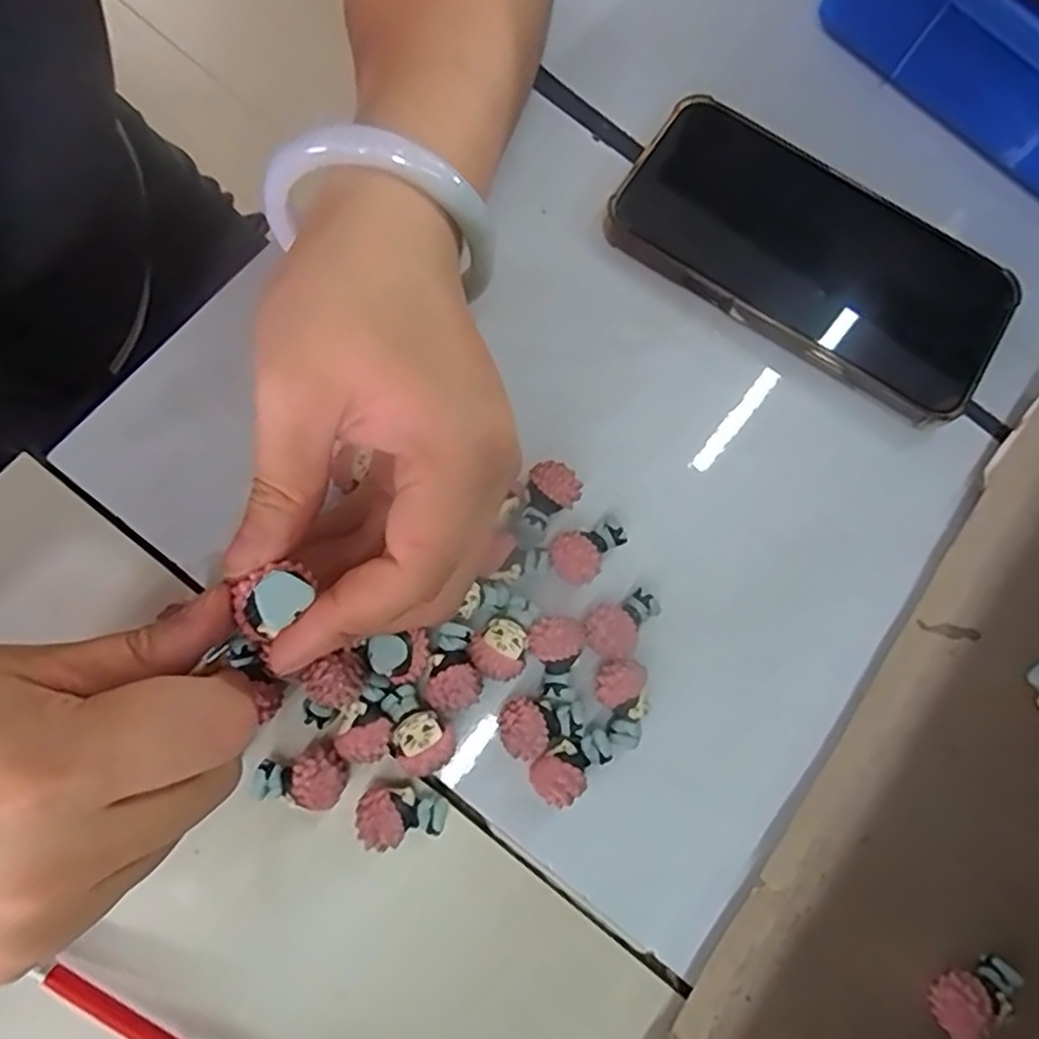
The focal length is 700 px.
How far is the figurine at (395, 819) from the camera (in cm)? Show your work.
Edge pixels: (355, 814), (447, 814)
Actual size ≈ 3.0 cm
Size in the image = 447 − 355 = 92 px
Distance from the camera = focal length × actual size ÷ size in the image = 700 × 3.0 ÷ 92 = 22.8 cm
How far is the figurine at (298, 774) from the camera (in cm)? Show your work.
Edge pixels: (253, 777), (349, 777)
Actual size ≈ 3.1 cm
Size in the image = 349 − 253 = 96 px
Distance from the camera = focal length × actual size ÷ size in the image = 700 × 3.1 ÷ 96 = 22.6 cm
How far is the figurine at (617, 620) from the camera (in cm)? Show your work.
Edge pixels: (640, 588), (598, 654)
Actual size ≈ 2.8 cm
Size in the image = √((640 − 598)² + (654 − 588)²) = 78 px
Distance from the camera = focal length × actual size ÷ size in the image = 700 × 2.8 ÷ 78 = 25.1 cm
